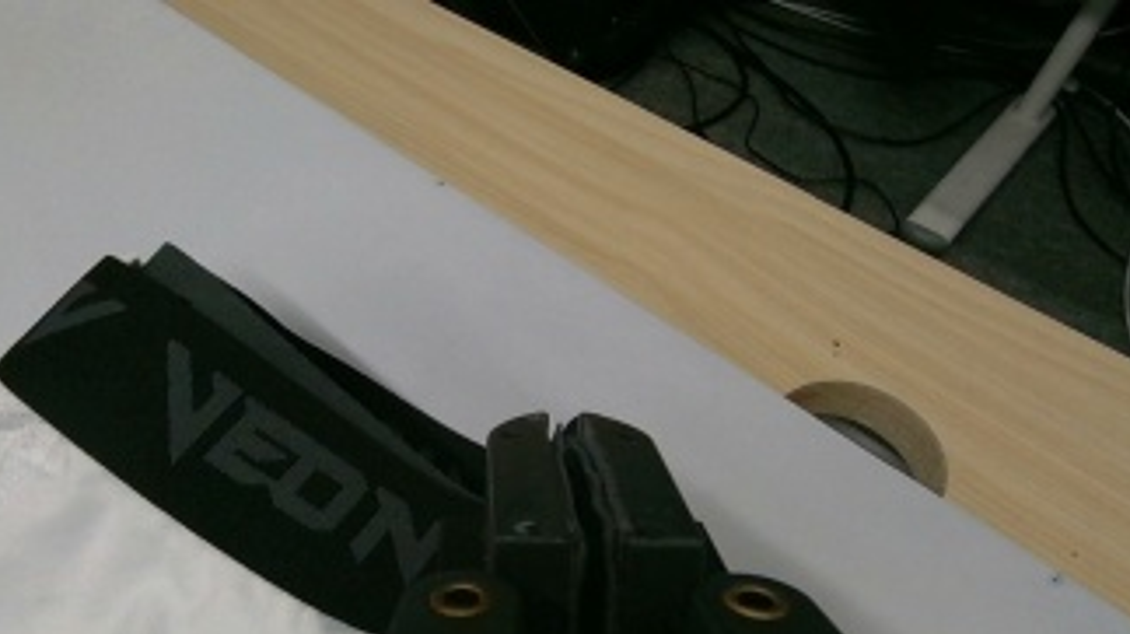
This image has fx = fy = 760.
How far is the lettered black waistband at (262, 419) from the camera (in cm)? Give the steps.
Physical size: about 4.4 cm
Edge pixels: (193, 527), (309, 348)
Apparent size = sqrt((309 - 193)^2 + (527 - 348)^2) = 213 px
Depth = focal length * physical size / apparent size = 760 * 4.4 / 213 = 15.7 cm
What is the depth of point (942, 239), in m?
1.098
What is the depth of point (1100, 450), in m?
0.211
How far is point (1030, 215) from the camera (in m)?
1.145
